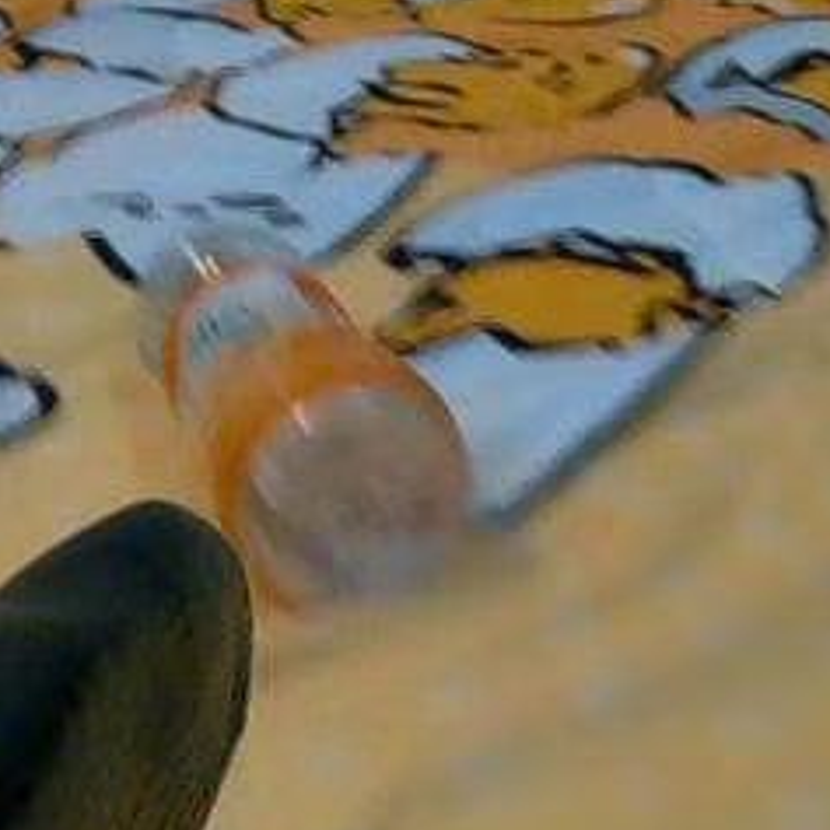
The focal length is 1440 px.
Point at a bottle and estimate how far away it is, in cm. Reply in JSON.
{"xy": [337, 450], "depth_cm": 30.7}
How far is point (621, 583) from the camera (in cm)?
32.2
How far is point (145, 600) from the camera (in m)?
0.09
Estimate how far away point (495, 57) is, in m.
0.70
